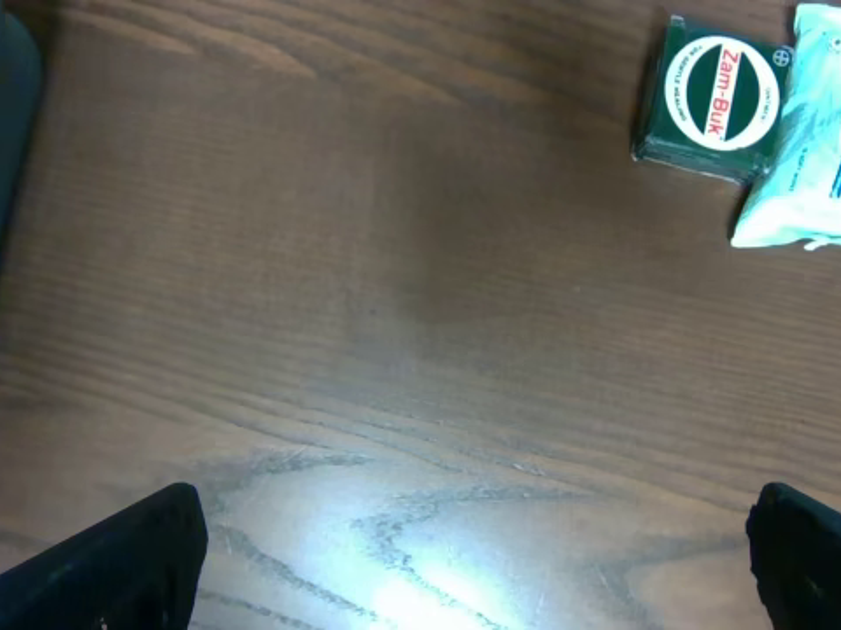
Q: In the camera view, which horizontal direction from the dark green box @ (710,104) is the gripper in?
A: left
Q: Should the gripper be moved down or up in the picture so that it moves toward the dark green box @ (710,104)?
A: up
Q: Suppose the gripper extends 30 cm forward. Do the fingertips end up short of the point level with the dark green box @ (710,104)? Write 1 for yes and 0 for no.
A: 0
